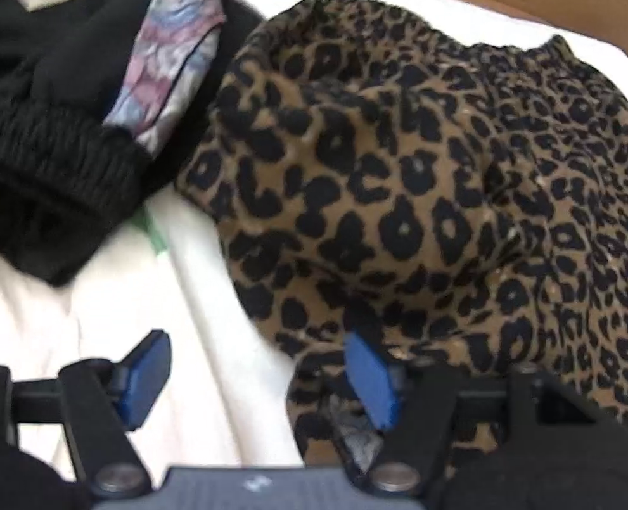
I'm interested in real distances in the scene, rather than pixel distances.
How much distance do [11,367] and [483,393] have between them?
212 mm

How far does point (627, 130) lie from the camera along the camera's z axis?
15.13 inches

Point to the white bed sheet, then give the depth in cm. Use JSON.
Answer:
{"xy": [21, 313], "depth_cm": 20.7}

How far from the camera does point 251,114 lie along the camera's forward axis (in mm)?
193

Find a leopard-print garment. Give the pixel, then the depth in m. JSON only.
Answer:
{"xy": [464, 187], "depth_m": 0.222}

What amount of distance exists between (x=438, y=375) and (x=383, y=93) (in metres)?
0.152

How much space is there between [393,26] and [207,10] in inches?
6.45

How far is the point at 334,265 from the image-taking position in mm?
216

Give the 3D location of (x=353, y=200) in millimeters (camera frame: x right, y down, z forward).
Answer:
(18, -24, 207)

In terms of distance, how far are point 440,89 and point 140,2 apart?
218mm

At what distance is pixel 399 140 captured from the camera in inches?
8.65

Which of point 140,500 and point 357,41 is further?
point 357,41

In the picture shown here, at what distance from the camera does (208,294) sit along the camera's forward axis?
244 mm

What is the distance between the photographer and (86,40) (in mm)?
217

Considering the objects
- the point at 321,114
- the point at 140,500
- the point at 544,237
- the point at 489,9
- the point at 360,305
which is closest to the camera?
the point at 140,500

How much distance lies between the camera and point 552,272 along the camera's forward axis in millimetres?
282

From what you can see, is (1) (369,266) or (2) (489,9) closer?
(1) (369,266)

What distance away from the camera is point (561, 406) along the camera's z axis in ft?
0.276

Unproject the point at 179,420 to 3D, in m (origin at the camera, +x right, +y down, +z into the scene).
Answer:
(-0.062, 0.080, 0.207)
